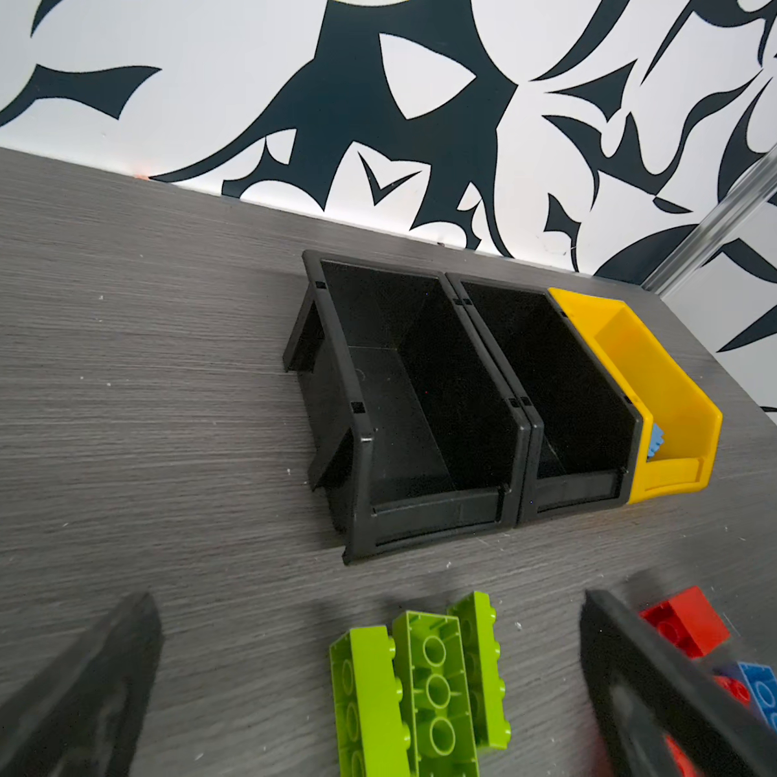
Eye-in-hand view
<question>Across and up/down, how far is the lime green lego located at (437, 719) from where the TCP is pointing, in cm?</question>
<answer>Needs 3.5 cm right and 13.6 cm down to point at the lime green lego located at (437, 719).</answer>
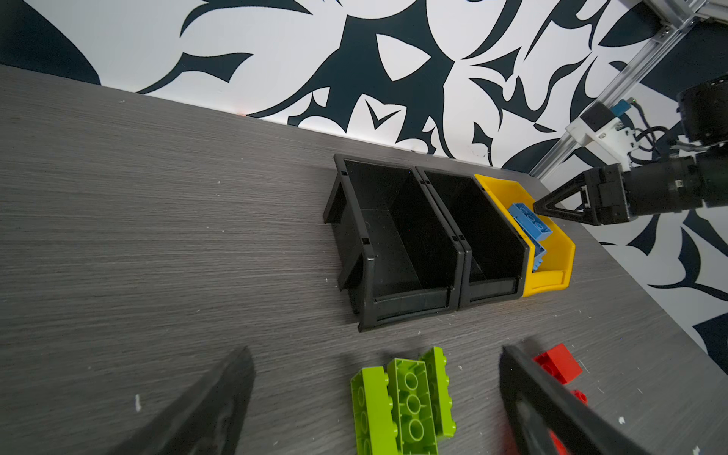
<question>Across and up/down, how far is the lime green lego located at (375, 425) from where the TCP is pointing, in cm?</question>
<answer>Needs 0.3 cm right and 11.9 cm down to point at the lime green lego located at (375, 425).</answer>
